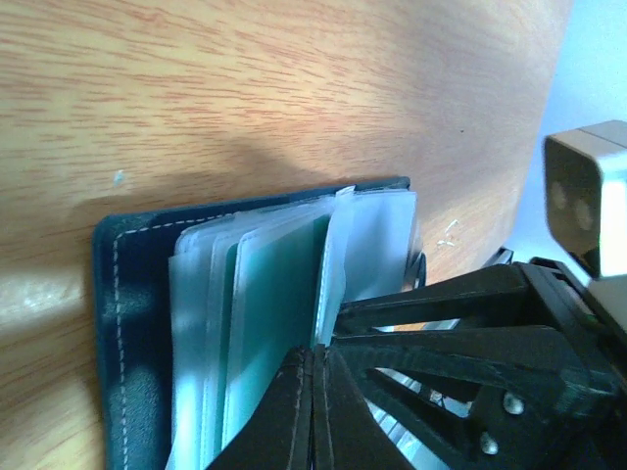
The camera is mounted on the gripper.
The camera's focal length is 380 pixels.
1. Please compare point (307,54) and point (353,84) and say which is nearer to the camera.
Point (307,54)
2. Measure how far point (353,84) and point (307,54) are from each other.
2.9 centimetres
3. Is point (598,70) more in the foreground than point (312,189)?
No
